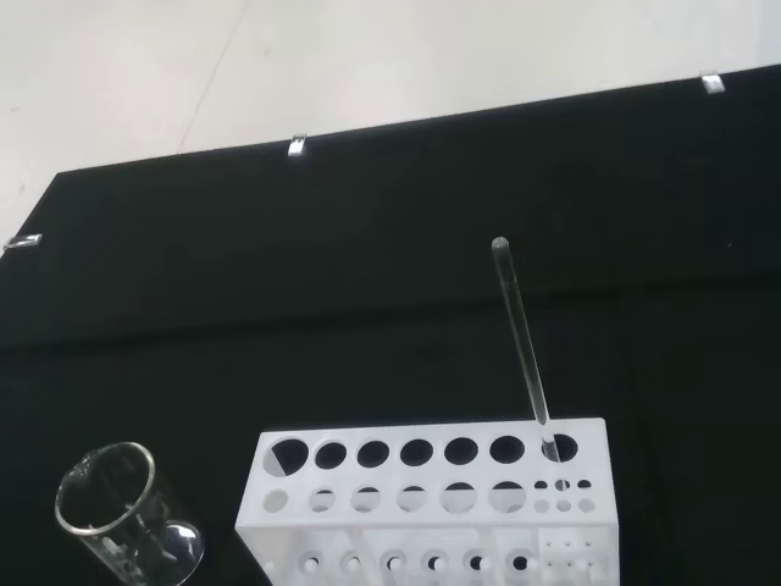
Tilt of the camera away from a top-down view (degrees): 48
